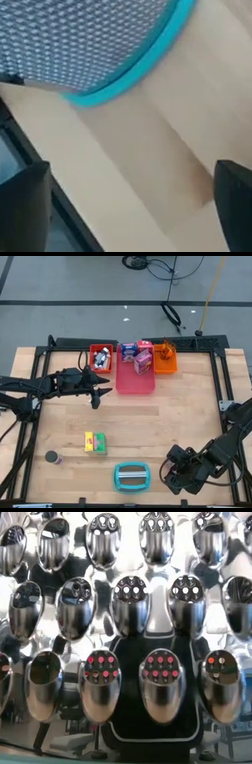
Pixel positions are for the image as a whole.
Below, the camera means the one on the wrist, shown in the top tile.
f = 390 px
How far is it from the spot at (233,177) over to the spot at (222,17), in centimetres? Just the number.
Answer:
15.3
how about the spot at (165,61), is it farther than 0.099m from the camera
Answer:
Yes
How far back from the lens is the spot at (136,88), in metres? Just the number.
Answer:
0.248
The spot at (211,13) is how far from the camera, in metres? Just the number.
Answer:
0.228
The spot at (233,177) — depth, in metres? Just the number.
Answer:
0.096
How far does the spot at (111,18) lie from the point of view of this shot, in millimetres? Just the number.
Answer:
185
